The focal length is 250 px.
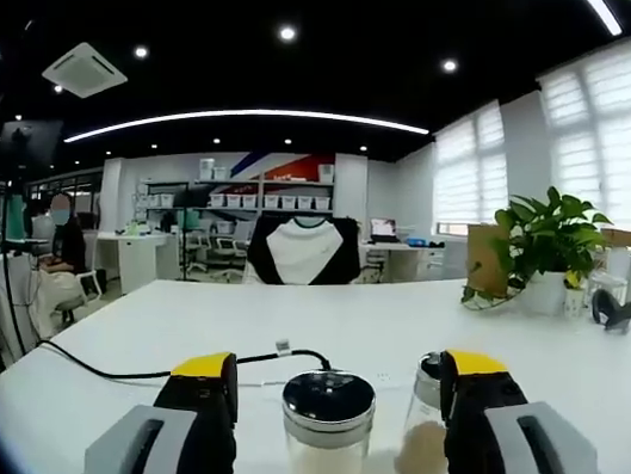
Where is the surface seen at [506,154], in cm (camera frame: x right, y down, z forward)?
(212.5, -96.7, 213.1)

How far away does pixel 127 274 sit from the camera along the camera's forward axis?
248.3 centimetres

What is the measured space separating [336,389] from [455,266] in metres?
1.872

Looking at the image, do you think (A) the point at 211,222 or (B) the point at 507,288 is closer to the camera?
(B) the point at 507,288

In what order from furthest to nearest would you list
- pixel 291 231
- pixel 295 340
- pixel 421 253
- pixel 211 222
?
pixel 211 222 > pixel 421 253 > pixel 291 231 > pixel 295 340

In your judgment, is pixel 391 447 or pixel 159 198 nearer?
pixel 391 447

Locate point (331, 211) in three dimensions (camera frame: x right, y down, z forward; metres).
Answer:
(0.302, -0.494, 4.936)

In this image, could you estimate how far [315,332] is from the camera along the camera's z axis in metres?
0.486

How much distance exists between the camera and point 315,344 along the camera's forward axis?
430mm

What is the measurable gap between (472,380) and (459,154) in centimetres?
383.8

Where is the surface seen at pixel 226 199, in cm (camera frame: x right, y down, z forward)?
(-180.2, -74.2, 479.8)

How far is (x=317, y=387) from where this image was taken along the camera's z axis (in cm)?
12.6

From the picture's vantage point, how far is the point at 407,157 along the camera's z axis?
4.737 meters

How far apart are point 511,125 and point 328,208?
3.585 metres

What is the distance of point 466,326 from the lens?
1.558 feet

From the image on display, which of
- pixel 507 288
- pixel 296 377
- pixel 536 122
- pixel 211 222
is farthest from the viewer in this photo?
pixel 211 222

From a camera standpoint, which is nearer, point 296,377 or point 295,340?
point 296,377

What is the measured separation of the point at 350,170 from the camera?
16.721 feet

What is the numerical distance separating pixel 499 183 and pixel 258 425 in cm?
314.6

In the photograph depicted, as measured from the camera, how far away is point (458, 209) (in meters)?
3.144

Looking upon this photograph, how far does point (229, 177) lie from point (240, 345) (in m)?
5.059

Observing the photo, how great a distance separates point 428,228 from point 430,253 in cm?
135.7

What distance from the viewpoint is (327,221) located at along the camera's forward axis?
1046 millimetres
